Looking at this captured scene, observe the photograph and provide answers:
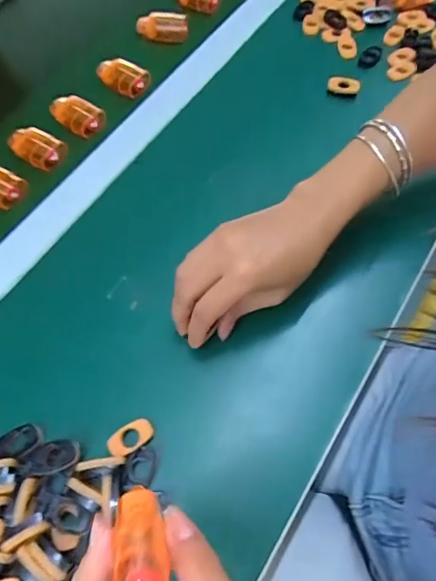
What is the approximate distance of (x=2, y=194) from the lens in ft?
1.437

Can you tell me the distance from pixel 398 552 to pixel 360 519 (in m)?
0.042

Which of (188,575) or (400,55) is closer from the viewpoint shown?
(188,575)

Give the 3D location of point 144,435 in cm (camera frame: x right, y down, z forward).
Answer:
(-5.3, 10.6, 32.1)

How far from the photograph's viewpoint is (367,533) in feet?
1.242

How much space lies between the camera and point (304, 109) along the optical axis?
21.09 inches

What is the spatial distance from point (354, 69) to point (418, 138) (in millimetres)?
204

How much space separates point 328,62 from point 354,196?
0.846 ft

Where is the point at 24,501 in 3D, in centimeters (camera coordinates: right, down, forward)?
(-13.2, 14.4, 30.0)

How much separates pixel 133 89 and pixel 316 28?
238 mm

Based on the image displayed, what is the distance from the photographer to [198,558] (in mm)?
185

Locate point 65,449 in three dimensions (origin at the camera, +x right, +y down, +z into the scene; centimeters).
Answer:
(-11.0, 11.5, 31.8)

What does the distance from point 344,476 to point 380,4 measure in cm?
55.5

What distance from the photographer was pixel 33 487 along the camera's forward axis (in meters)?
0.306

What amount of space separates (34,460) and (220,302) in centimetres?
17.4

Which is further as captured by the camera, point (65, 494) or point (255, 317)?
point (255, 317)

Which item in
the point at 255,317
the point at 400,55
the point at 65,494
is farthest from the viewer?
the point at 400,55

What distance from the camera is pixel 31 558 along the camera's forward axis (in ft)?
0.922

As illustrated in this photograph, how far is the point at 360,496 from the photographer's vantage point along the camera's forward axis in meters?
0.394

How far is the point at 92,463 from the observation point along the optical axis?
30.8 cm

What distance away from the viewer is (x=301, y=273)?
328 mm

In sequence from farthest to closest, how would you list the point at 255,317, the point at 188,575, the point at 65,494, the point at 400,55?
1. the point at 400,55
2. the point at 255,317
3. the point at 65,494
4. the point at 188,575

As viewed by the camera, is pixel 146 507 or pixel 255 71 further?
pixel 255 71
